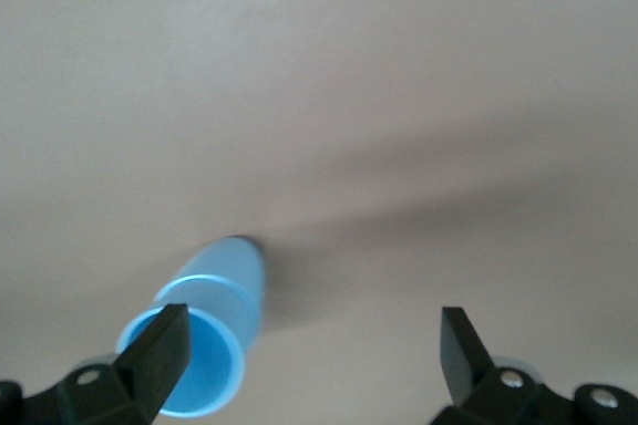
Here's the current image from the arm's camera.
| the bright blue cup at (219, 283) lateral position vs fingertips (meters) | left by 0.080 |
| axial distance tip to the bright blue cup (meters) | 0.143 |
